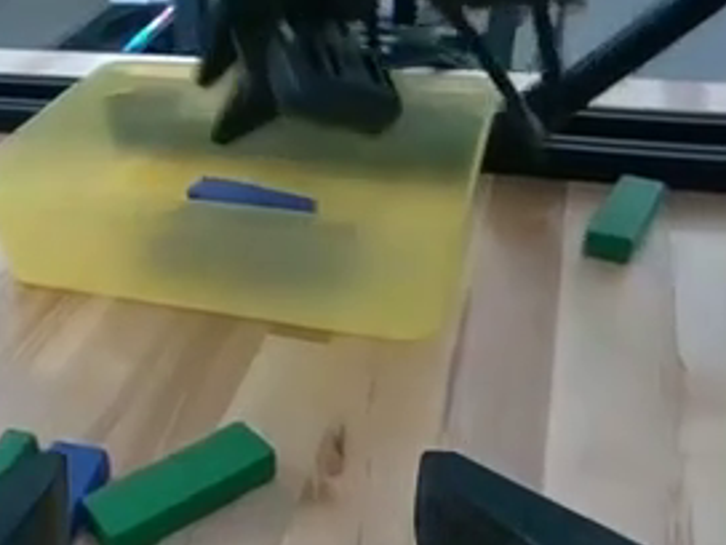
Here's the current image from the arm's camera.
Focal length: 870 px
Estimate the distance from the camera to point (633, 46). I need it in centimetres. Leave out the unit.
52.9

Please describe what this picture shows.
The picture shows a wooden surface with a translucent yellow container, several green and blue blocks, and dark mechanical equipment above the container.

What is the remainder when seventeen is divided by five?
The remainder is two.

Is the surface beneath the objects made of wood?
Yes, it appears wooden.

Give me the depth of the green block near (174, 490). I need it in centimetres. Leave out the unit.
31.8

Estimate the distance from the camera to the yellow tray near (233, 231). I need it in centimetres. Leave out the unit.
40.9

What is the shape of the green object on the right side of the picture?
It is a rectangular block.

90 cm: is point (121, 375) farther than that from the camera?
no

